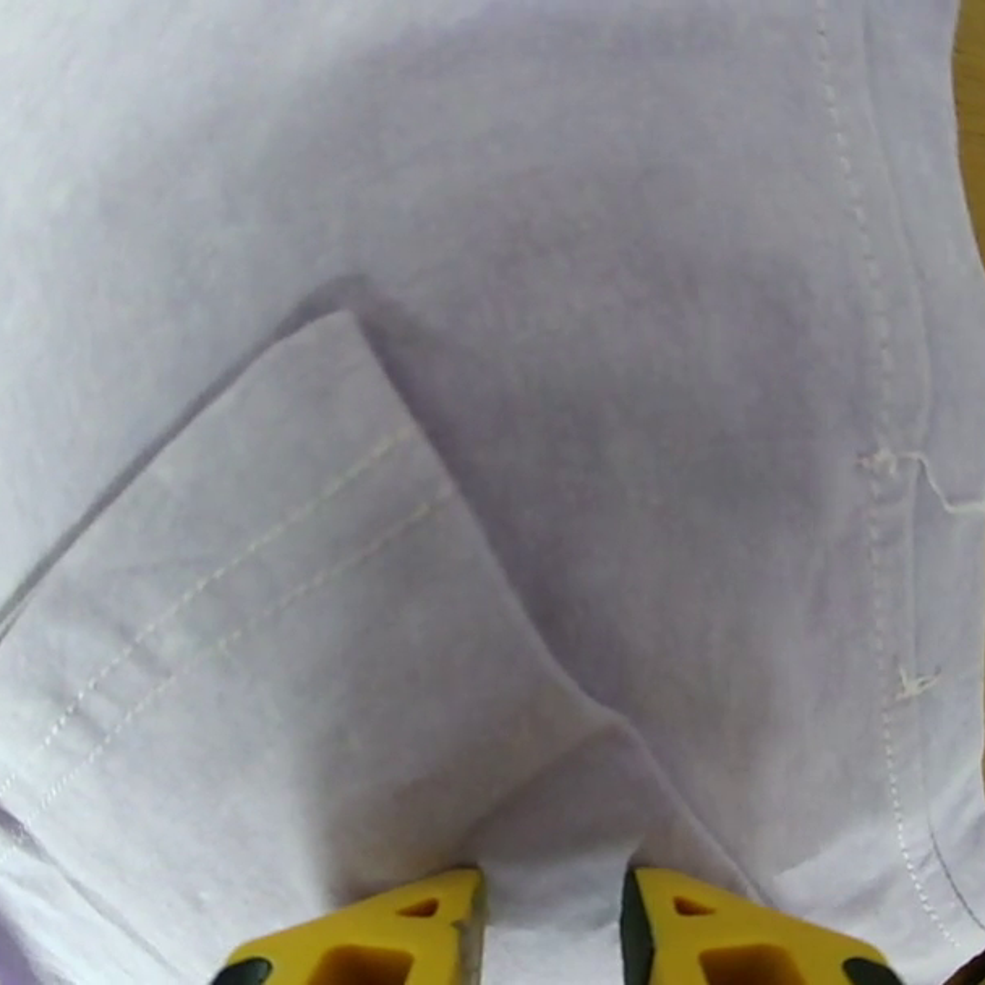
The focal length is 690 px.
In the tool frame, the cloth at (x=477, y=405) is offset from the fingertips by 1.2 centimetres left, 6.5 centimetres up and 1.0 centimetres forward.
